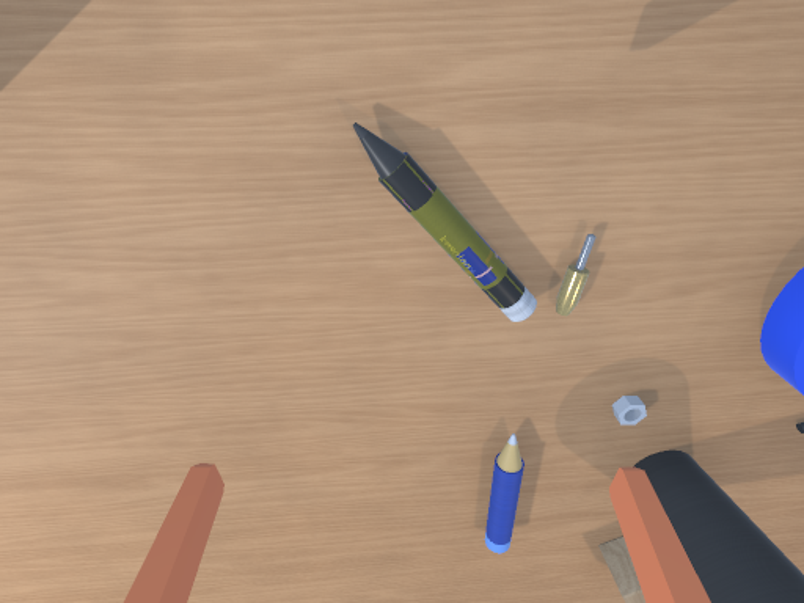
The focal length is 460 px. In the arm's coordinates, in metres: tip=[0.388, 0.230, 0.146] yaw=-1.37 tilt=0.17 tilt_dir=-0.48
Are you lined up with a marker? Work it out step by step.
Marker: pixel (446, 226)
Spot straight below the gripper: (384, 251)
Gap right in the image ≈ 0.026 m
Gap up in the image ≈ 0.017 m
Image right, in the arm's axes = (cos(yaw), sin(yaw)) = (cos(-1.37), sin(-1.37)) = (0.199, -0.980)
Image up, in the arm's axes = (-sin(yaw), cos(yaw)) = (0.980, 0.199)
Move = gap right × image right + gap up × image up = 0.026 × (0.199, -0.980) + 0.017 × (0.980, 0.199) = (0.022, -0.022) m
Target = tip + move = (0.388, 0.230) + (0.022, -0.022) = (0.410, 0.208) m
Length of the move = √(0.022² + (-0.022)²) = 0.031 m
Lined up (within 0.02 m)? 0.031 ≥ 0.02, so no
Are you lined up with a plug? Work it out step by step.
Plug: pixel (573, 280)
Spot straight below the gripper: (384, 251)
Gap right in the image ≈ 0.091 m
Gap up in the image ≈ -0.015 m
Image right, in the arm's axes = (cos(yaw), sin(yaw)) = (cos(-1.37), sin(-1.37)) = (0.199, -0.980)
Image up, in the arm's axes = (-sin(yaw), cos(yaw)) = (0.980, 0.199)
Move = gap right × image right + gap up × image up = 0.091 × (0.199, -0.980) + (-0.015) × (0.980, 0.199) = (0.003, -0.092) m
Target = tip + move = (0.388, 0.230) + (0.003, -0.092) = (0.391, 0.138) m
Length of the move = √(0.003² + (-0.092)²) = 0.092 m
Lined up (within 0.02 m)? 0.092 ≥ 0.02, so no
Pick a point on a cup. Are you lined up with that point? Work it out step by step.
Cup: pixel (719, 536)
Spot straight below the gripper: (384, 251)
Gap right in the image ≈ 0.175 m
Gap up in the image ≈ -0.151 m
Image right, in the arm's axes = (cos(yaw), sin(yaw)) = (cos(-1.37), sin(-1.37)) = (0.199, -0.980)
Image up, in the arm's axes = (-sin(yaw), cos(yaw)) = (0.980, 0.199)
Move = gap right × image right + gap up × image up = 0.175 × (0.199, -0.980) + (-0.151) × (0.980, 0.199) = (-0.113, -0.202) m
Target = tip + move = (0.388, 0.230) + (-0.113, -0.202) = (0.275, 0.028) m
Length of the move = √((-0.113)² + (-0.202)²) = 0.231 m
Lined up (within 0.02 m)? 0.231 ≥ 0.02, so no
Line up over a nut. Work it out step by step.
Nut: pixel (628, 410)
Spot straight below the gripper: (384, 251)
Gap right in the image ≈ 0.141 m
Gap up in the image ≈ -0.107 m
Image right, in the arm's axes = (cos(yaw), sin(yaw)) = (cos(-1.37), sin(-1.37)) = (0.199, -0.980)
Image up, in the arm's axes = (-sin(yaw), cos(yaw)) = (0.980, 0.199)
Move = gap right × image right + gap up × image up = 0.141 × (0.199, -0.980) + (-0.107) × (0.980, 0.199) = (-0.077, -0.159) m
Target = tip + move = (0.388, 0.230) + (-0.077, -0.159) = (0.311, 0.071) m
Length of the move = √((-0.077)² + (-0.159)²) = 0.177 m
Already lined up (within 0.02 m)? 0.177 ≥ 0.02, so no
